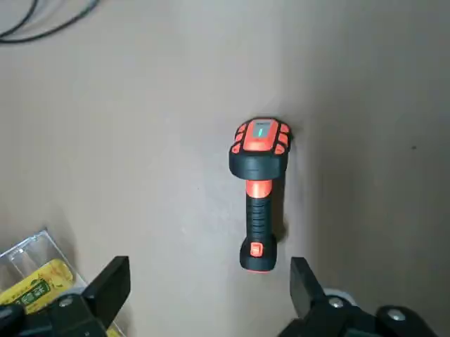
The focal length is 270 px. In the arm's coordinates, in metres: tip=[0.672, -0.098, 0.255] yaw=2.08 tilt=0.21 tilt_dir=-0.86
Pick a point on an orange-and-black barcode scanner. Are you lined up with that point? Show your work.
Orange-and-black barcode scanner: at (259, 189)
Going straight down, the gripper lands at: (252, 189)
Offset right in the image: about 0.009 m
Offset up in the image: about 0.000 m
Image right, in the arm's axes = (cos(yaw), sin(yaw)) = (cos(2.08), sin(2.08)) = (-0.487, 0.873)
Image up, in the arm's axes = (-sin(yaw), cos(yaw)) = (-0.873, -0.487)
Move = offset right * image right + offset up * image up = 0.009 * (-0.487, 0.873) + 0.000 * (-0.873, -0.487) = (-0.004, 0.008) m
Target = tip + move = (0.672, -0.098) + (-0.004, 0.008) = (0.668, -0.090) m
Distance to move = sqrt((-0.004)^2 + 0.008^2) = 0.009 m
Lined up (within 0.02 m)? 0.009 < 0.02, so yes
